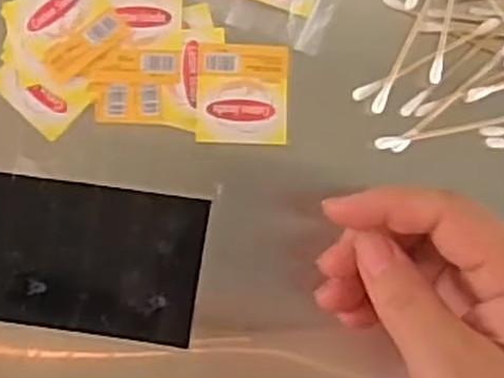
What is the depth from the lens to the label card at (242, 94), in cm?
35.6
